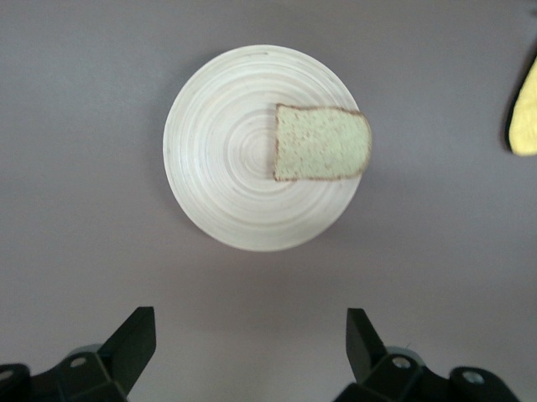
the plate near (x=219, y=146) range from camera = 19.5 in
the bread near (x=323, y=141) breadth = 5.6 in
